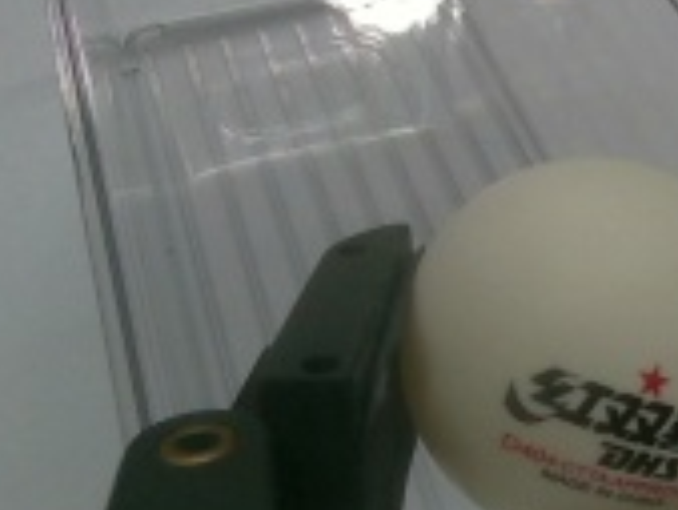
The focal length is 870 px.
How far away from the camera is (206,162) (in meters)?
0.22

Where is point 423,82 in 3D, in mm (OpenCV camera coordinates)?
(23, -46, 232)

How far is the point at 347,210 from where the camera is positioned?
21.0 centimetres

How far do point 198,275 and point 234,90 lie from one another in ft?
0.18

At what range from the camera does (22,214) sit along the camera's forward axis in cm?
21.7

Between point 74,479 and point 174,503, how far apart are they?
0.12 m

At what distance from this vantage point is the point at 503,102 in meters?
0.23

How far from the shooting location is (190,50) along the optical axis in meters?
0.24

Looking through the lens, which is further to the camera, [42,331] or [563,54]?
[563,54]

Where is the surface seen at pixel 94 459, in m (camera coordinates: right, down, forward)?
(-0.047, 0.040, 0.183)

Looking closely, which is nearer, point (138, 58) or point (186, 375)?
point (186, 375)

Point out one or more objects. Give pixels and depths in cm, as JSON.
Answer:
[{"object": "small white ping-pong ball", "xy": [595, 347], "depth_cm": 6.4}]

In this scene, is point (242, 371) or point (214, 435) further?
point (242, 371)

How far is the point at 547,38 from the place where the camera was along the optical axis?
239 mm

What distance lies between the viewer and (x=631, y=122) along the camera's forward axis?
22.0 cm

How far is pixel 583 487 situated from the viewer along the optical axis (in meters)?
0.07

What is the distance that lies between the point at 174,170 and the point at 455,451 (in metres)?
0.15

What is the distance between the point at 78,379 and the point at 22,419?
0.01 metres
